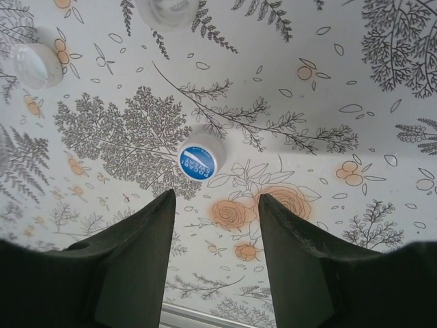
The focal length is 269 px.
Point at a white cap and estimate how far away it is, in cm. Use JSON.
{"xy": [37, 65], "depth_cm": 18.4}
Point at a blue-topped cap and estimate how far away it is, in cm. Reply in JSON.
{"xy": [198, 157], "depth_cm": 17.3}
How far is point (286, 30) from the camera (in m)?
0.138
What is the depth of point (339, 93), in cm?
14.4
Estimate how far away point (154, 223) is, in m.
0.100
